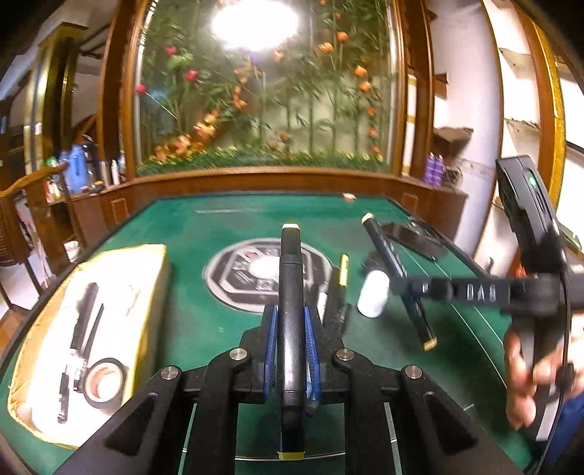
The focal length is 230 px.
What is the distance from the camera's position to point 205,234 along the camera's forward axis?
0.44 meters

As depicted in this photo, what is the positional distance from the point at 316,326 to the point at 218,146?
140.6cm

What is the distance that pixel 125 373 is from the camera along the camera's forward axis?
0.14 m

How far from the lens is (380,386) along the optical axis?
6.5 centimetres

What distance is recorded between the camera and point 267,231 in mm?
454

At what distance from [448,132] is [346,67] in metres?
0.83

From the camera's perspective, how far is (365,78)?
1.05 meters

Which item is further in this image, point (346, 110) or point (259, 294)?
point (346, 110)

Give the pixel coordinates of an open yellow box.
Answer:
(84, 336)

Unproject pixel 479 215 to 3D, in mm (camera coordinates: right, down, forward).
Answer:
(1314, -256, 1108)

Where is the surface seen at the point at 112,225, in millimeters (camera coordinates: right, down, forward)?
(-1192, -180, 1167)

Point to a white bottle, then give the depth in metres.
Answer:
(373, 294), 0.250 metres

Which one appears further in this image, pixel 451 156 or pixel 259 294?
pixel 451 156

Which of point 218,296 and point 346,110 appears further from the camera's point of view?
point 346,110

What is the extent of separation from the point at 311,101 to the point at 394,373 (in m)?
1.46

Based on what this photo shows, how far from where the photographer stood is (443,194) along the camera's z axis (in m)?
1.20

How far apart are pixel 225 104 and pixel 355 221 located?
1.12m

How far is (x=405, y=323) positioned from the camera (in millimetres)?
240

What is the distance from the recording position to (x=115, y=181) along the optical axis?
1.13 m
